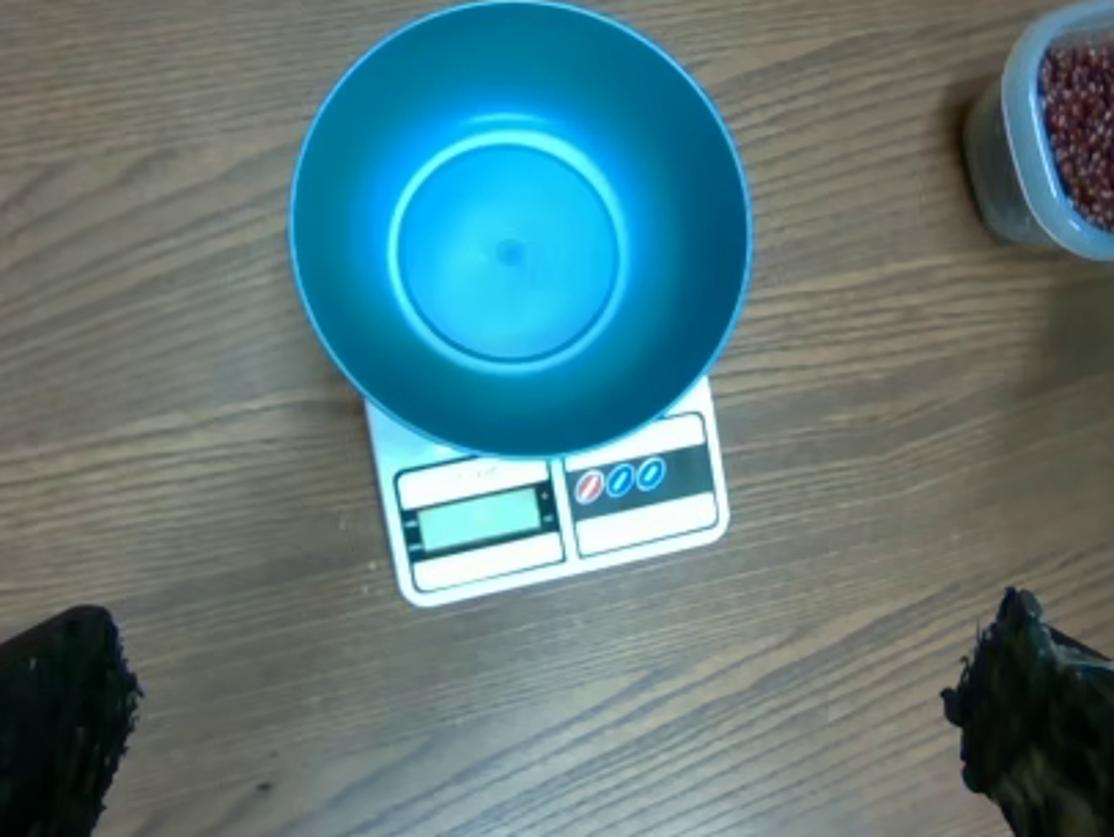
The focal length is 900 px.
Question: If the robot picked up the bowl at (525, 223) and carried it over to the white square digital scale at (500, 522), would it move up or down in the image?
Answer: down

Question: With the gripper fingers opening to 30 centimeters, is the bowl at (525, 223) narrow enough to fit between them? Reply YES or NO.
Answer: YES

